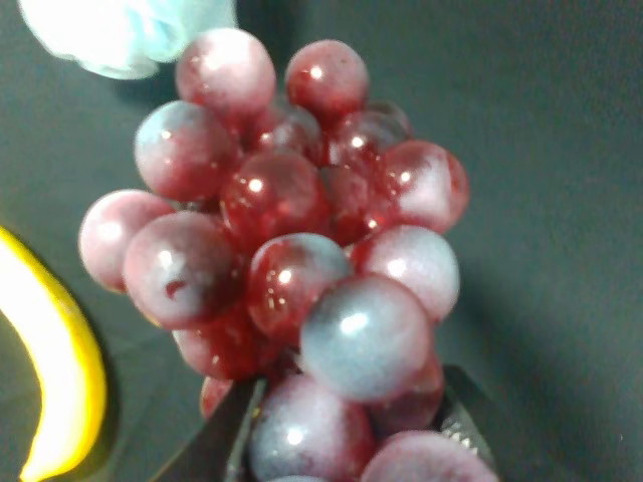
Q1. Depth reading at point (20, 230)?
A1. It's 42.6 cm away.

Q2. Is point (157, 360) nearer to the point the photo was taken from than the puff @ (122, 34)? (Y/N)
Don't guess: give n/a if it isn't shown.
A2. N

